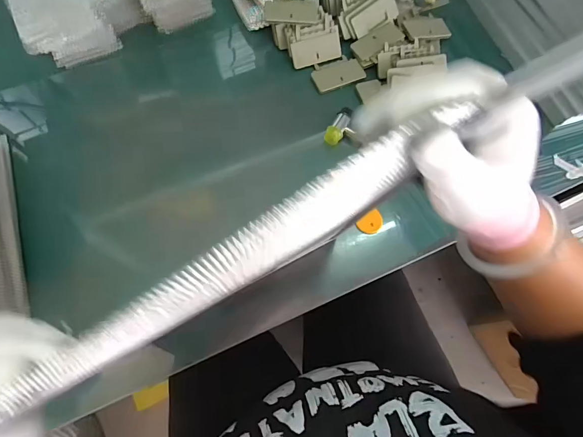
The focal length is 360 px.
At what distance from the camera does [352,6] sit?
588 millimetres

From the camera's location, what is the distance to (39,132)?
918 mm

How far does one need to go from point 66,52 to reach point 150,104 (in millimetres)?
157

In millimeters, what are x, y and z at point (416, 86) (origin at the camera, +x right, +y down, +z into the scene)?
(62, -66, 178)

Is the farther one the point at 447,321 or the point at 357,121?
the point at 447,321

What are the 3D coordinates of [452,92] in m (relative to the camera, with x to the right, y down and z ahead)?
(0.078, -0.061, 0.174)

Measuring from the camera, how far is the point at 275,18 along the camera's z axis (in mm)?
566

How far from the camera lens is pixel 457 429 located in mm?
248

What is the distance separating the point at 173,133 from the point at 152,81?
0.345 ft

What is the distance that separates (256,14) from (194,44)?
14.1cm

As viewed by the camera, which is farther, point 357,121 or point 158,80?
point 158,80

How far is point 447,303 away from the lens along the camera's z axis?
1.190 meters

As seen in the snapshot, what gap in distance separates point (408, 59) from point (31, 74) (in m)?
0.752

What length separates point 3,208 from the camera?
1.527ft

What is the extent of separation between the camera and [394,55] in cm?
58.1

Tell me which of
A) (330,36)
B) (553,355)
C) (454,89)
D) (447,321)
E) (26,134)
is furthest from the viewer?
(447,321)

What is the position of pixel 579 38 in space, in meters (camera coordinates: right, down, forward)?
(0.119, -0.075, 0.148)

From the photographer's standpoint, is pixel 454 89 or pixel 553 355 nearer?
pixel 454 89

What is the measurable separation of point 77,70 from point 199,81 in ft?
0.691

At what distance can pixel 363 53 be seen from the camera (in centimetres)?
59.0

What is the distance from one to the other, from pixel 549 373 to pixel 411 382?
0.113 m

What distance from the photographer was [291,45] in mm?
578

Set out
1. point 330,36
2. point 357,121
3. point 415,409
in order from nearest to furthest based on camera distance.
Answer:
point 357,121
point 415,409
point 330,36
